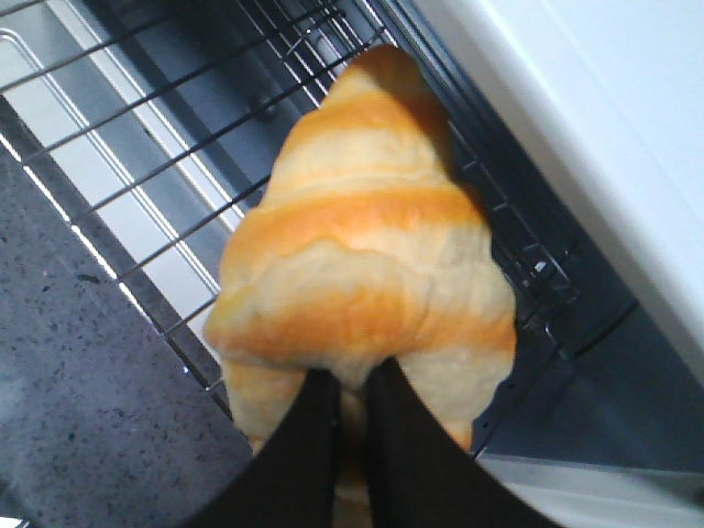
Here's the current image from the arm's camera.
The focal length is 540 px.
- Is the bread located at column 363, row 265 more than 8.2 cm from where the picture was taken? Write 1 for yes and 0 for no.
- 1
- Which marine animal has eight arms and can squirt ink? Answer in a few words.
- An octopus
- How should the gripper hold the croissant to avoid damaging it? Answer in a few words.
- Gently, with a light grip
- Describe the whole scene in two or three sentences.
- A golden-brown croissant lies at the center, with dark gripper fingers reaching toward it from the bottom edge. Beneath it is a metal wire rack above a dark, shiny surface. A white object fills the upper right, and a dark speckled surface is at the lower left.
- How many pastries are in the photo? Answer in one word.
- One
